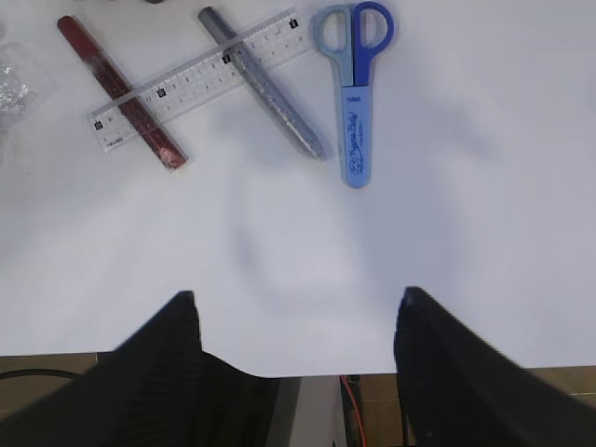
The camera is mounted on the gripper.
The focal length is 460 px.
[request] How far off is the surface at <50, 106> from whoever took this picture?
[reply] ~335 millimeters
[request] how far the surface at <18, 75> from the surface at <532, 205>
[reply] ~376 millimeters
[request] distance from camera to the surface at <287, 179>?
[reply] ~324 millimeters
[request] what is distance between the surface at <287, 179> and the surface at <355, 290>
[reply] ~93 millimeters
